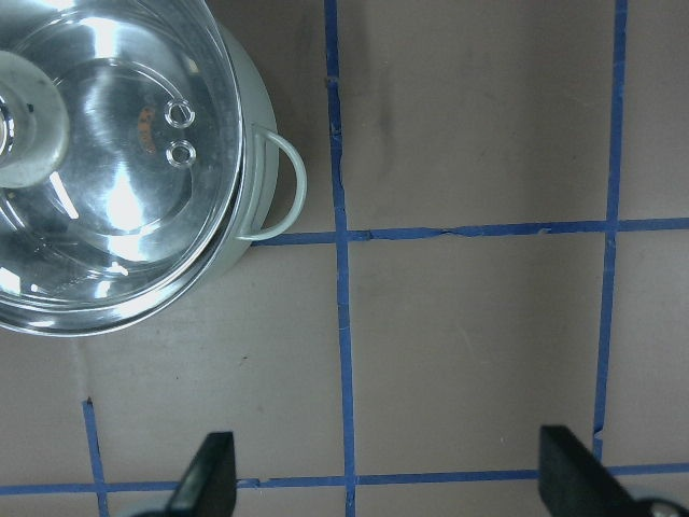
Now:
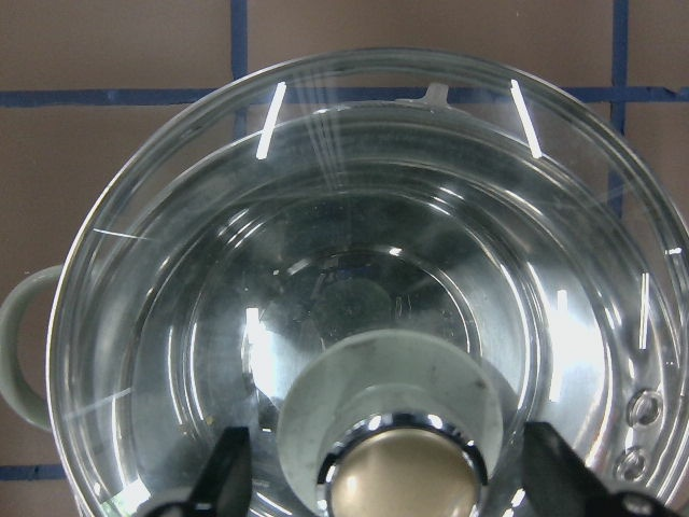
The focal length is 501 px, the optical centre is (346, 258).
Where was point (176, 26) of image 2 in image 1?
out of view
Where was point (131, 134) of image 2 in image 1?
out of view
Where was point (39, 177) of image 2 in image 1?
out of view
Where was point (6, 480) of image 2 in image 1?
out of view
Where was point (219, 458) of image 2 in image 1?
on the gripper
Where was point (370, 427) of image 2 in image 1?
out of view
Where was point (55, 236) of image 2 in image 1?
out of view
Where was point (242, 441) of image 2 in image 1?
on the gripper
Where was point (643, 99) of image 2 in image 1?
out of view
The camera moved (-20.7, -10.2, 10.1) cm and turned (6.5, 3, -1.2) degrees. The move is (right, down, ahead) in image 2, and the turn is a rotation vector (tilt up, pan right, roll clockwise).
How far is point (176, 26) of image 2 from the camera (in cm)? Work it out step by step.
Same point in image 1: out of view, so can't triangulate
Estimated depth: about 30.7 cm
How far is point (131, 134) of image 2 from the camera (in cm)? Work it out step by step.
Same point in image 1: out of view, so can't triangulate
Estimated depth: about 31.0 cm
